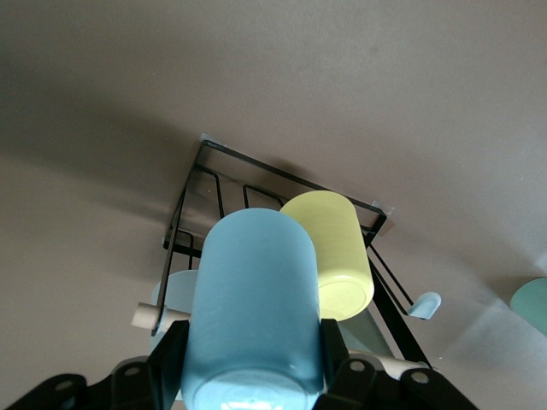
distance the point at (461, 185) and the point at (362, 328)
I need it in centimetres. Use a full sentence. Going straight from the point at (461, 185) to the point at (362, 328) covers 23.0 cm.
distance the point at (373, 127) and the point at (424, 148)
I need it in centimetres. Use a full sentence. Going straight from the point at (373, 127) to the point at (424, 148) covers 7.0 cm.
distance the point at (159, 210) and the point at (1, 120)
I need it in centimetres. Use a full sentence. Going straight from the point at (159, 210) to the point at (1, 120) covers 15.8 cm.
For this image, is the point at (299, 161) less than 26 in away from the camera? Yes
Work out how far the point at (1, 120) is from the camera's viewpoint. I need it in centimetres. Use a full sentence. The point at (1, 120) is at a depth of 29.3 cm.
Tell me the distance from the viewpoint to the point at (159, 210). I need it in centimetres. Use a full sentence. Measured from the camera, the point at (159, 210) is 36.1 cm away.
